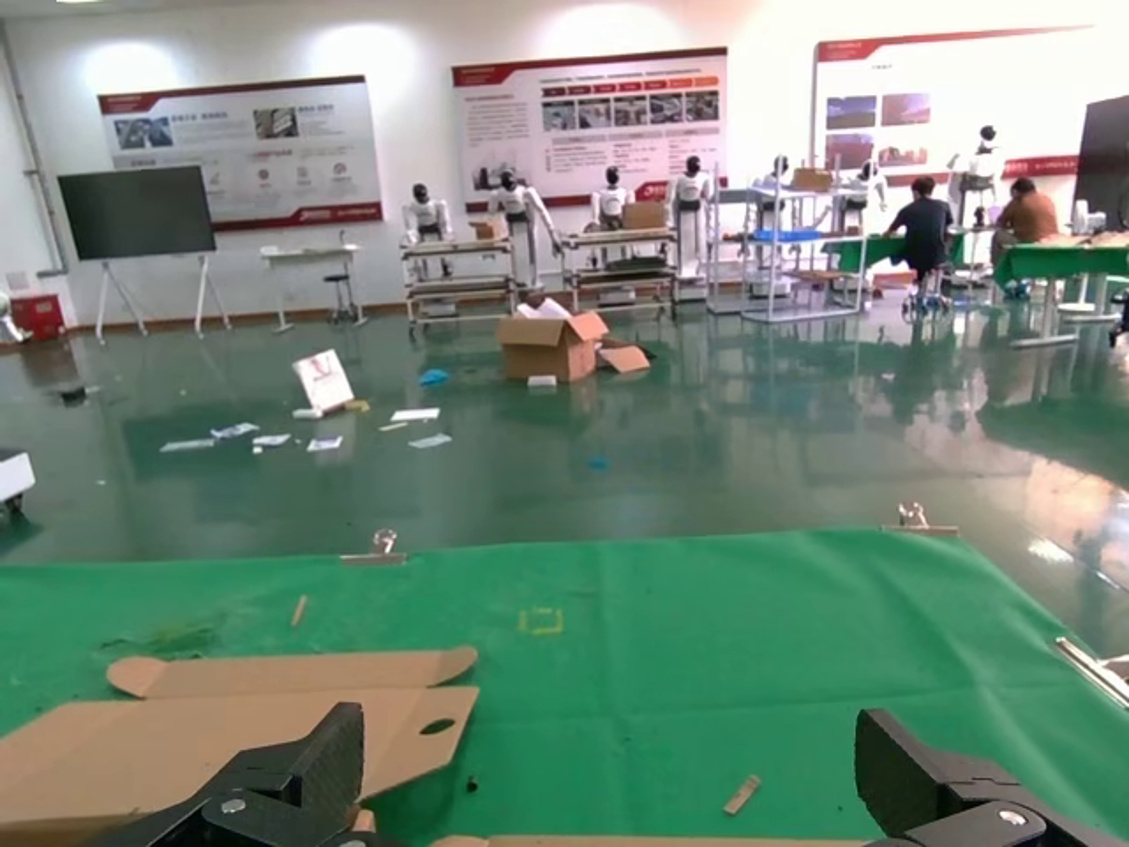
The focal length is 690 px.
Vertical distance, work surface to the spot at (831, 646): 0.0 cm
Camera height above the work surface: 35.3 cm
